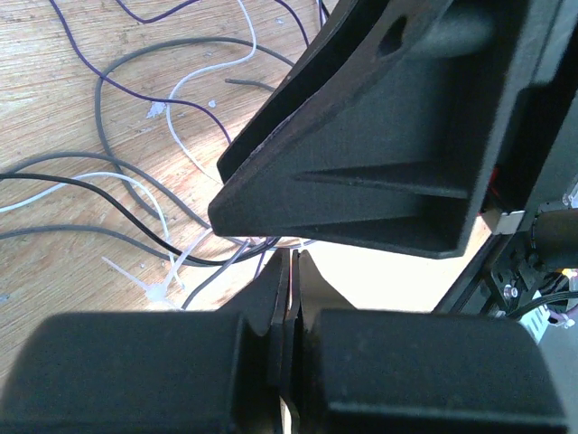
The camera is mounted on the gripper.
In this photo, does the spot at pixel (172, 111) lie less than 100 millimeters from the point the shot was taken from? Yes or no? no
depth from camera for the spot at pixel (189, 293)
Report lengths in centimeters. 20.7 centimeters
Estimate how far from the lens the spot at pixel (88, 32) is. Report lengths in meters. 0.198 meters
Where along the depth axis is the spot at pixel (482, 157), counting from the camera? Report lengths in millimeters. 83 millimeters
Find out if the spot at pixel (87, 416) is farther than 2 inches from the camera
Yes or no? no
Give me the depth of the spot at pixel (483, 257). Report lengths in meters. 0.352 meters
